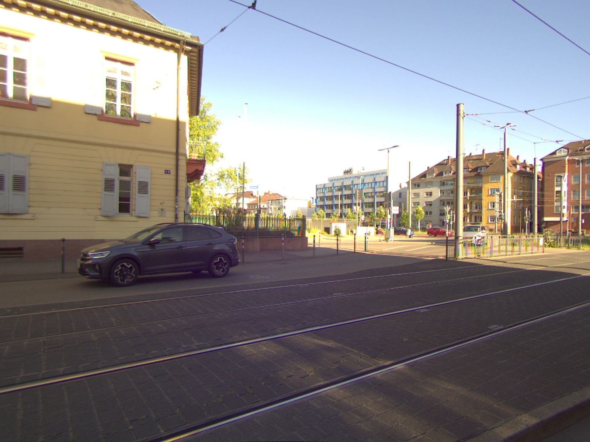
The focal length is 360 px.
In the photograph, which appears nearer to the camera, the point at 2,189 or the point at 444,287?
the point at 444,287

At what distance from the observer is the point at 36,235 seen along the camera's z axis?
12937 millimetres

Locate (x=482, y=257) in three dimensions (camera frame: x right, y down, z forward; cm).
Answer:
(776, 145, 1524)

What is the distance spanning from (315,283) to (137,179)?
9.81m

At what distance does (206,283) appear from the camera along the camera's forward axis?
8.57m

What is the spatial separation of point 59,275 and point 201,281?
4.24 metres

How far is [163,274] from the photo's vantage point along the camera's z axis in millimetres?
10299

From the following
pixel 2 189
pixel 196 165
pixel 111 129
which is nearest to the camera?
pixel 2 189

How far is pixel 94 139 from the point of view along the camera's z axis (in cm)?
1388

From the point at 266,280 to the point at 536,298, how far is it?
554 centimetres

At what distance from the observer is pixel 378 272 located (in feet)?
34.6

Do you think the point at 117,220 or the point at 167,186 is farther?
the point at 167,186

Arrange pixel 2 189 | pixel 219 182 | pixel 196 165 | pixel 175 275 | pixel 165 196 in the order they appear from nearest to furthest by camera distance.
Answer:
pixel 175 275, pixel 2 189, pixel 165 196, pixel 196 165, pixel 219 182

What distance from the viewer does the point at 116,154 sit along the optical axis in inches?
565

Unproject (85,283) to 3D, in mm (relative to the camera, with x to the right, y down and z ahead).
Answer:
(-5019, 1438, 8550)

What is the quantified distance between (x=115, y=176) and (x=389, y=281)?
11.5 metres

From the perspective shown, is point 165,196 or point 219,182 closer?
point 165,196

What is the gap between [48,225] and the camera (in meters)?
13.1

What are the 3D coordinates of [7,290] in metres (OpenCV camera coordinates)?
(-6.13, 1.42, 7.56)

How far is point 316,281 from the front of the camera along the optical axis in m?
8.69

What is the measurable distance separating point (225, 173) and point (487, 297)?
5890 cm

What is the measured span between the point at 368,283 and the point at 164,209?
1025cm

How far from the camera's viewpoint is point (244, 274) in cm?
1027
